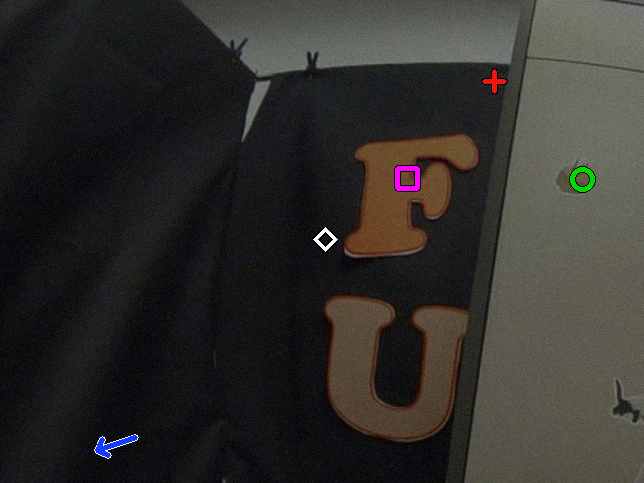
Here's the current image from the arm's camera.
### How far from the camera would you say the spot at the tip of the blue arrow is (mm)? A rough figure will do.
approx. 713 millimeters

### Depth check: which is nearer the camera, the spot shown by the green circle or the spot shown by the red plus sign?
the spot shown by the green circle

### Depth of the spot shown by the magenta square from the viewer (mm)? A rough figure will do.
approx. 1011 millimeters

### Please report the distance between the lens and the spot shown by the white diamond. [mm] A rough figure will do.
approx. 1059 millimeters

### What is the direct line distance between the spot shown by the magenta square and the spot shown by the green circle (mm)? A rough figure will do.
approx. 606 millimeters

